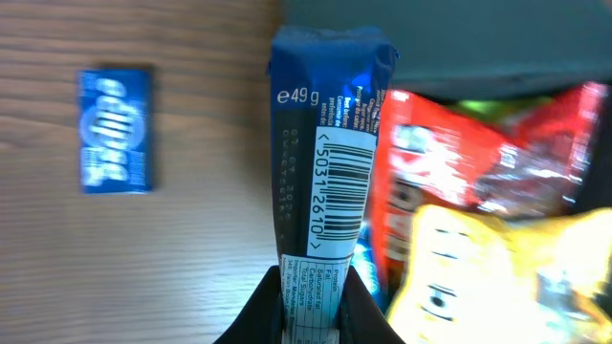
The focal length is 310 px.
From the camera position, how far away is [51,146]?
203 mm

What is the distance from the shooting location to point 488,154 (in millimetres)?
173

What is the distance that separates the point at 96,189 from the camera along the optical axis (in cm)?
18.6

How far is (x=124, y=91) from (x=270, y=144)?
9.7 cm

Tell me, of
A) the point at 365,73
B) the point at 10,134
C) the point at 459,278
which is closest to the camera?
the point at 365,73

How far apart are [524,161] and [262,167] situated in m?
0.164

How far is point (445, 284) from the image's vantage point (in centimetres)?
16.8

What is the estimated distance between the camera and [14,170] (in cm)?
20.0

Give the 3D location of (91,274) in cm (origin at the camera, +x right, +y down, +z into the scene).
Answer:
(-14.6, 6.9, 20.7)

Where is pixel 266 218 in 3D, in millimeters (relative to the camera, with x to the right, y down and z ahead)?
(-30, 33, 223)

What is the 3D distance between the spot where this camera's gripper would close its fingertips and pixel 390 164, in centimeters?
9.8

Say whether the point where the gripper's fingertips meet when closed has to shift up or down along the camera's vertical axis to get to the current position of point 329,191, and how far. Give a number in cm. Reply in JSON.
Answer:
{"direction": "up", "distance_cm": 2.9}

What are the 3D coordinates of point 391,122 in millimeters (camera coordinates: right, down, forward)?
(46, -27, 171)

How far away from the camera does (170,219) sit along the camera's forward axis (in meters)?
0.214

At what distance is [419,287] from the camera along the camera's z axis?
0.553ft

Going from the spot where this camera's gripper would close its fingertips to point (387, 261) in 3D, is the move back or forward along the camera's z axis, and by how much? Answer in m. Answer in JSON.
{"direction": "forward", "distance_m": 0.083}

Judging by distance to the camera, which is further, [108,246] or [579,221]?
[108,246]

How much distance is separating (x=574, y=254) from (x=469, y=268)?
78 millimetres

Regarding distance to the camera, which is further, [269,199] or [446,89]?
[269,199]

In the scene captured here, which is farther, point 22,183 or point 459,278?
point 22,183

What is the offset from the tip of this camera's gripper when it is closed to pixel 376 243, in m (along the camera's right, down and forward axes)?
(0.040, 0.007, 0.083)

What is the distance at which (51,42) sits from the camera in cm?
20.3

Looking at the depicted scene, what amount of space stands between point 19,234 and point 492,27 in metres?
0.318

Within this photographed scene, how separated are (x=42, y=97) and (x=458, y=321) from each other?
0.291 meters

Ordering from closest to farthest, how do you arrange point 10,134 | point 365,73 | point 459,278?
point 365,73 < point 459,278 < point 10,134

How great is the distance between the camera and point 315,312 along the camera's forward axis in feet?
0.238

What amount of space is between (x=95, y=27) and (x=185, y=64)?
0.063m
